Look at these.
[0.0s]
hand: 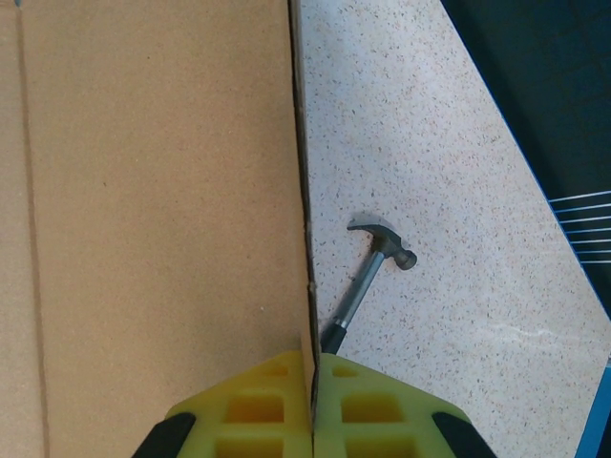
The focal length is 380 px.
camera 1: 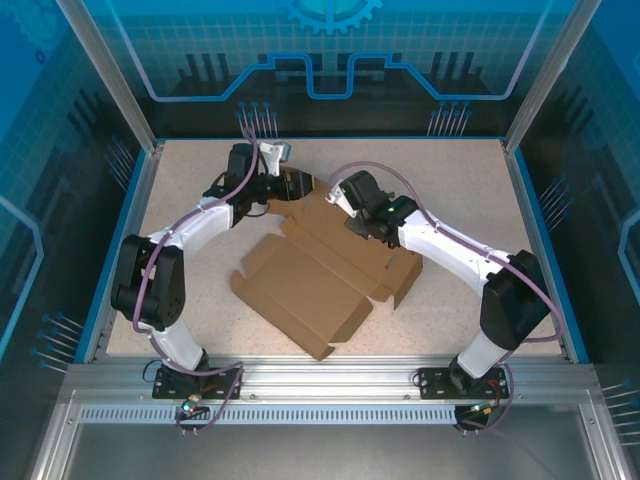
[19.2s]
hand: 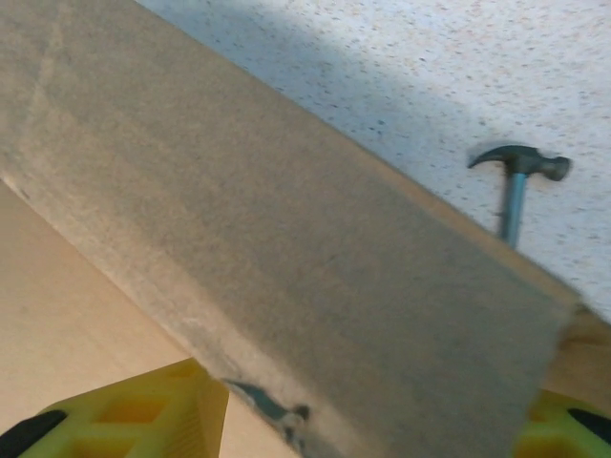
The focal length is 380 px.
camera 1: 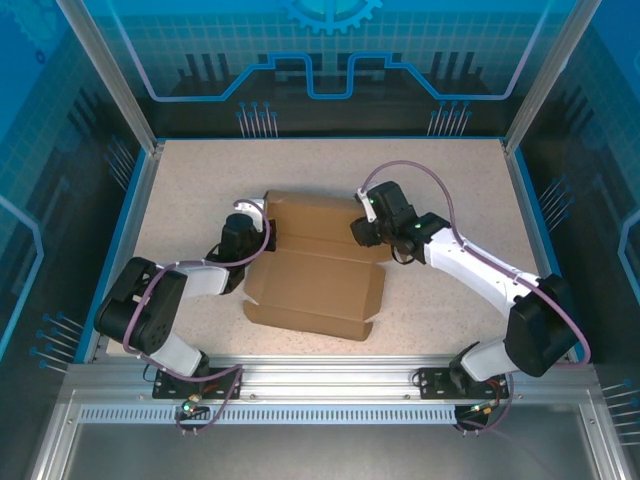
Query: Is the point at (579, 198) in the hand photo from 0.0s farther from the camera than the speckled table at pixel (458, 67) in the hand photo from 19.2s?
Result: Yep
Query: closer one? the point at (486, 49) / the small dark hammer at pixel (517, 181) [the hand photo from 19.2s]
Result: The small dark hammer at pixel (517, 181)
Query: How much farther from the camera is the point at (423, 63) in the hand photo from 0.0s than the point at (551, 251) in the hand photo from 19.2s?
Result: 10.7 cm
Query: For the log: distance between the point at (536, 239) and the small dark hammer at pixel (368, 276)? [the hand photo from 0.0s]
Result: 27.1 cm
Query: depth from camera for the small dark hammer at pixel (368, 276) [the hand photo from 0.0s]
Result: 29.6 cm
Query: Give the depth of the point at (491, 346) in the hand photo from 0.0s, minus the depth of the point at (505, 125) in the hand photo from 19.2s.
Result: 10.0 cm
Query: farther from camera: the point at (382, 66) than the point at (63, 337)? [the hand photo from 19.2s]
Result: Yep
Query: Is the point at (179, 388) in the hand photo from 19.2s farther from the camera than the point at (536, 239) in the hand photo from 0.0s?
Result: Nope
